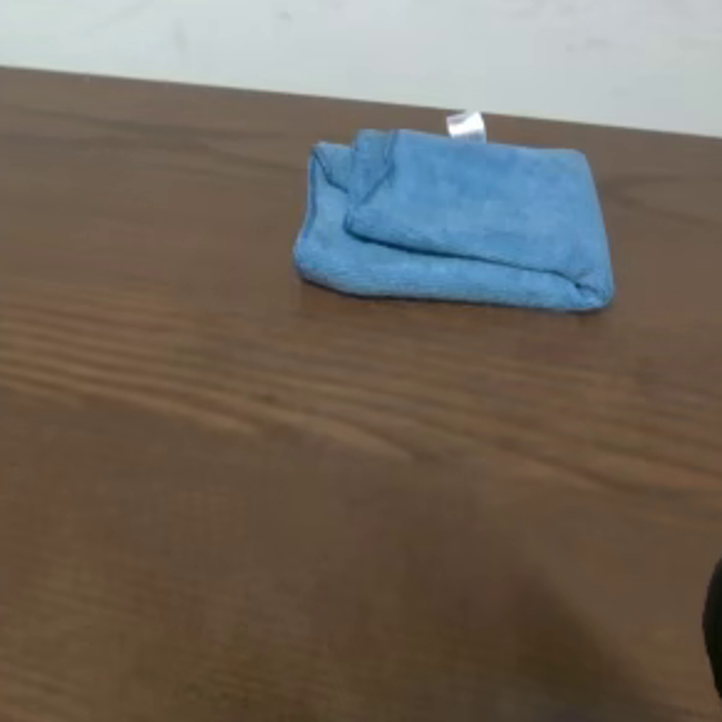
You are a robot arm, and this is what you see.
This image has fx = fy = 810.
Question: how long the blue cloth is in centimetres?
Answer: 15.5 cm

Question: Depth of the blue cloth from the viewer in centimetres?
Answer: 41.7 cm

